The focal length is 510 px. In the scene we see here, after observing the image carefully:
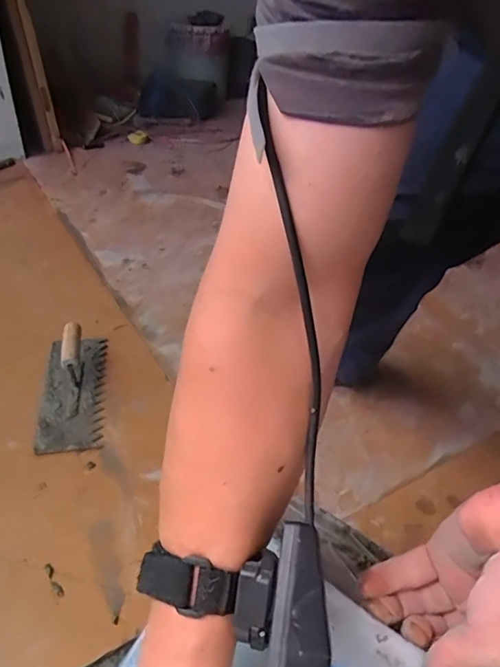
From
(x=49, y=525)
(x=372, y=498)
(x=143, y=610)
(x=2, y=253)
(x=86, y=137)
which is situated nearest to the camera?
(x=143, y=610)

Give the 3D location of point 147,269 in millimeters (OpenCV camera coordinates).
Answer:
(-255, -158, 1273)

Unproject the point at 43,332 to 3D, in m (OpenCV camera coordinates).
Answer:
(-0.442, -0.002, 1.099)

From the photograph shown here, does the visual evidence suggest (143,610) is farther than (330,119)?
Yes

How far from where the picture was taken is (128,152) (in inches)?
76.81

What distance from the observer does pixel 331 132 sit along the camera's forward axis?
0.230m

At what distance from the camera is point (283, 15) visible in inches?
8.96

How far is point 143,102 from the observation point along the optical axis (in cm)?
226.7

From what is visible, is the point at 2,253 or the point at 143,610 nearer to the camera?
the point at 143,610

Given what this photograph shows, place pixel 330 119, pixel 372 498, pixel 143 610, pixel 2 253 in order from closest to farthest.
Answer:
pixel 330 119 < pixel 143 610 < pixel 372 498 < pixel 2 253

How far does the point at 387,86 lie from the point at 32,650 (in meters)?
0.664

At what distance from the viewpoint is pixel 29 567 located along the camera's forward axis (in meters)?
0.658

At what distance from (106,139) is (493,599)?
6.893ft

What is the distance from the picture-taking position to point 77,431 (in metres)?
0.830

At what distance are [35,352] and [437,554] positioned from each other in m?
0.931

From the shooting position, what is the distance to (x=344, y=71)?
0.223 metres

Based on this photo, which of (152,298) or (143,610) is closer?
(143,610)

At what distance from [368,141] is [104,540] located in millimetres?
633

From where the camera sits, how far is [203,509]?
26.0 cm

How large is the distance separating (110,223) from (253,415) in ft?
4.236

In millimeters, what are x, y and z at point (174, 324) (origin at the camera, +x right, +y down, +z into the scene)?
(-159, -18, 1072)

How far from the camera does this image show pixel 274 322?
10.37 inches

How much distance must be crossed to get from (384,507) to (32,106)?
1850 mm
